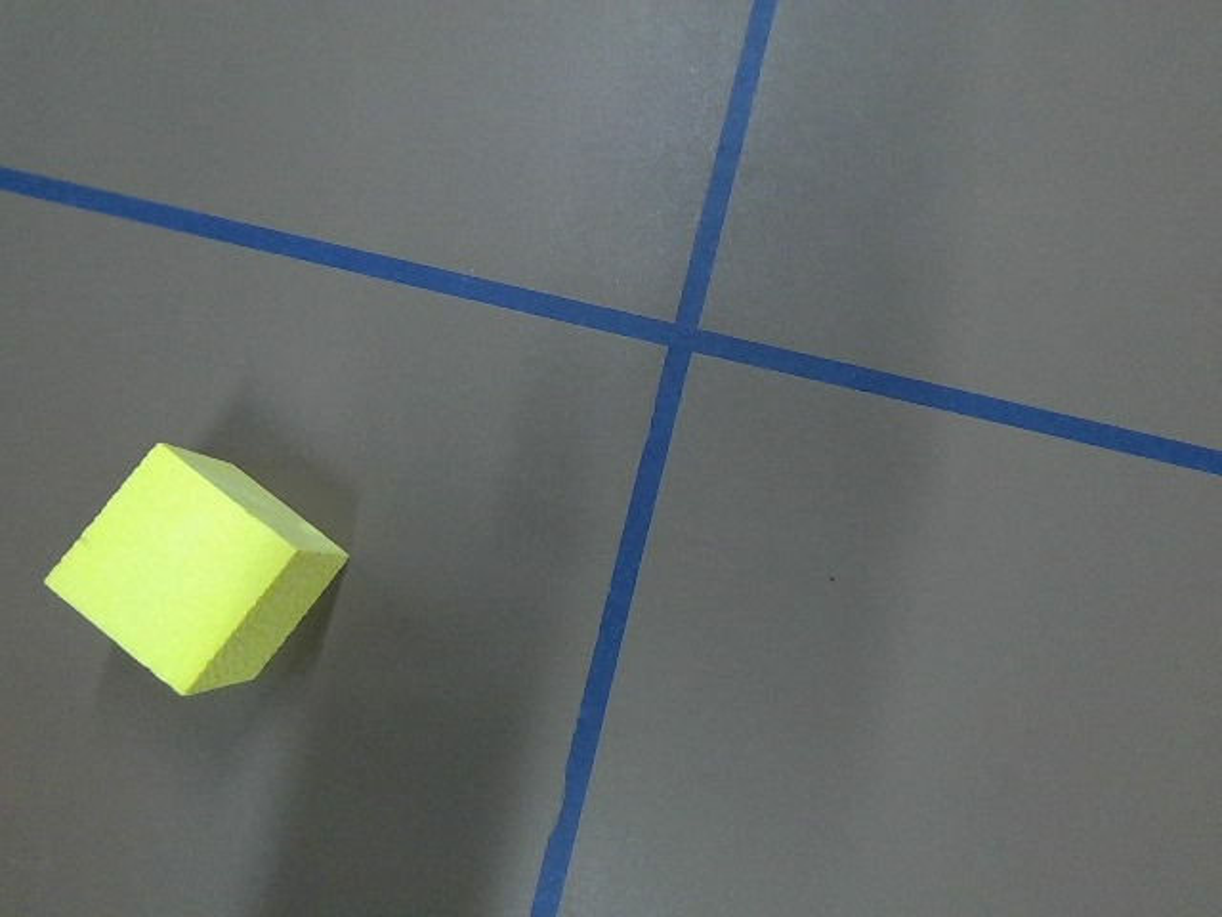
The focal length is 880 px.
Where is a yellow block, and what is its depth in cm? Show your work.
Location: (197, 572)
Edge pixels: (109, 501), (284, 639)
Span in the image = √((284 − 109)² + (639 − 501)²) = 223 px
True span ≈ 8.1 cm
Distance = focal length × true span ÷ span in the image = 880 × 8.1 ÷ 223 = 32.0 cm
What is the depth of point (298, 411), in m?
0.364
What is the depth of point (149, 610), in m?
0.290
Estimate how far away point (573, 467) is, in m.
0.362
